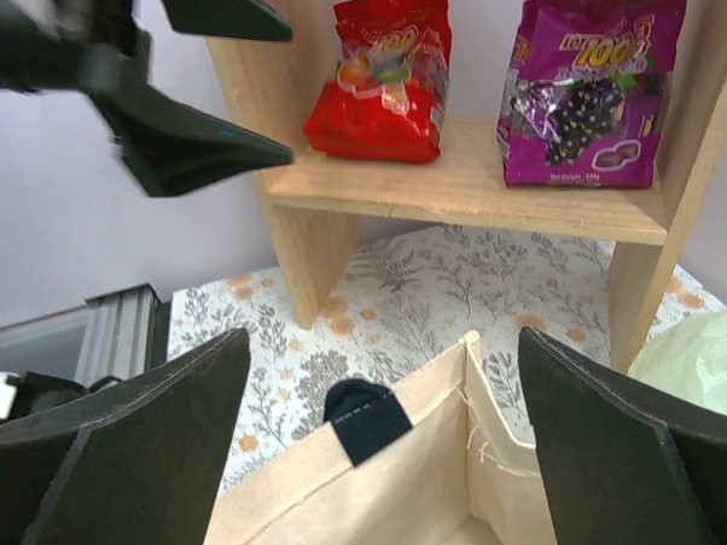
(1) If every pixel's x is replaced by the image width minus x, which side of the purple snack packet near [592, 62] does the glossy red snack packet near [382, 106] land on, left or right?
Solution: right
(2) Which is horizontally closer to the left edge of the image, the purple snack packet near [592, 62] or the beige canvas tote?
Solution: the beige canvas tote
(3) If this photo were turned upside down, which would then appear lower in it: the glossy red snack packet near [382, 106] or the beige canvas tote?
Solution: the glossy red snack packet
